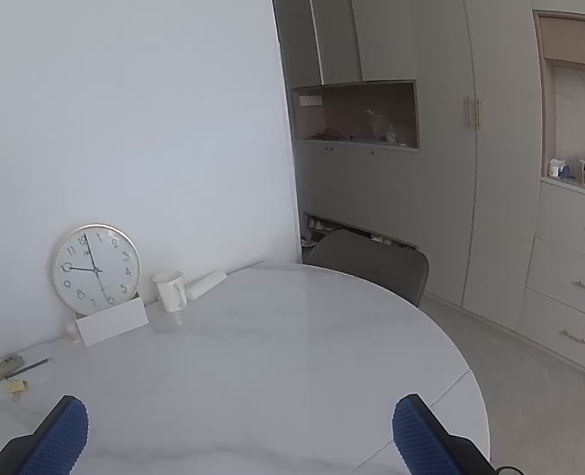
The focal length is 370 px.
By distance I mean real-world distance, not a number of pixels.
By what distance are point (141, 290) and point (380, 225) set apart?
6.159 feet

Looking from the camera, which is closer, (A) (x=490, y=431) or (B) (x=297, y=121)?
(A) (x=490, y=431)

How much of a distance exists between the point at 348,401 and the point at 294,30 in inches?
108.95

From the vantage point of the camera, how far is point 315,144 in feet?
9.387

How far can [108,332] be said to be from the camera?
0.871m

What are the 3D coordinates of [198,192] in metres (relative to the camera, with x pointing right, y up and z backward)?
(-0.277, 0.139, -1.092)

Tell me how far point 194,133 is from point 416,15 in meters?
1.634

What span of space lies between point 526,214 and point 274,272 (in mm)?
1415

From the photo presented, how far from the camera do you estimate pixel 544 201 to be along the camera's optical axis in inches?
62.40

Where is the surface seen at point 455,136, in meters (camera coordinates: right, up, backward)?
(0.927, 0.594, -1.918)

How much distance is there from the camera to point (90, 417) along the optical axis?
1.971ft

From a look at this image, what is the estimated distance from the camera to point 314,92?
2934 millimetres

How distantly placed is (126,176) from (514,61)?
1840 mm

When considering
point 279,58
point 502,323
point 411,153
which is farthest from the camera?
point 411,153

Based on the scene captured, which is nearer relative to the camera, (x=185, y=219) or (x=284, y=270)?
(x=185, y=219)

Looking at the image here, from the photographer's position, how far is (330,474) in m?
0.487

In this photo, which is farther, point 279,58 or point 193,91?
point 279,58

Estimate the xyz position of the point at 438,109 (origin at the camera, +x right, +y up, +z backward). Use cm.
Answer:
(85.0, 75.3, -194.9)

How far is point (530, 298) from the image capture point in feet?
5.737

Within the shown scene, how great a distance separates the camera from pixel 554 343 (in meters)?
1.647

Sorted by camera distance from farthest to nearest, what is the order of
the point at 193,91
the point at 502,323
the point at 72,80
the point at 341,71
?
the point at 341,71 → the point at 502,323 → the point at 193,91 → the point at 72,80

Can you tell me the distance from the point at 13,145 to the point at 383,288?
3.534ft

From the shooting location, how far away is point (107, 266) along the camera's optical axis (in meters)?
0.907
